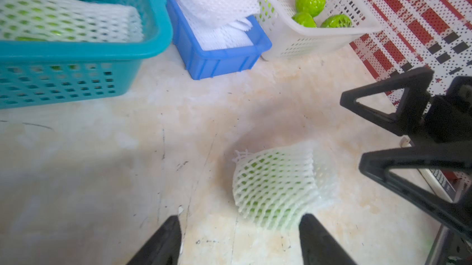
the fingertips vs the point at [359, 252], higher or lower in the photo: higher
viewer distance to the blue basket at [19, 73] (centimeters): 13.4
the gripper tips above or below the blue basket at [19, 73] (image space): below
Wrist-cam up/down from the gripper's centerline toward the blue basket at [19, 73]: up
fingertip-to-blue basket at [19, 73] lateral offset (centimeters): left by 15.7
